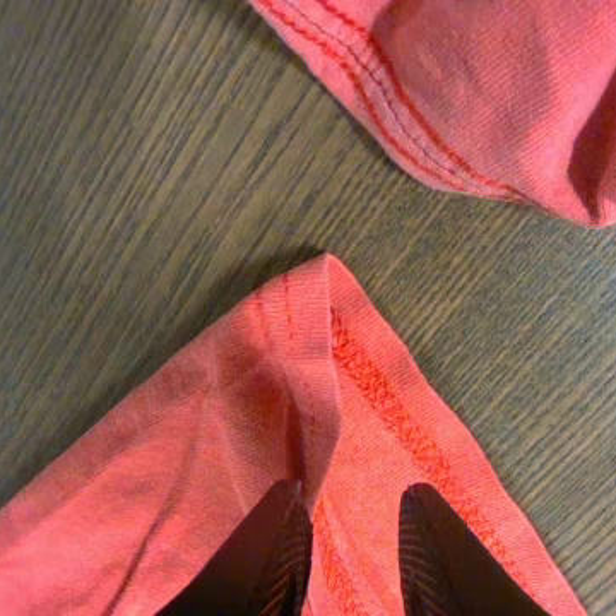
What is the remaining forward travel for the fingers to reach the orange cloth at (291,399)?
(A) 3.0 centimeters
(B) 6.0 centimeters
A

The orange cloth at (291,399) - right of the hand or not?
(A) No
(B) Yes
A

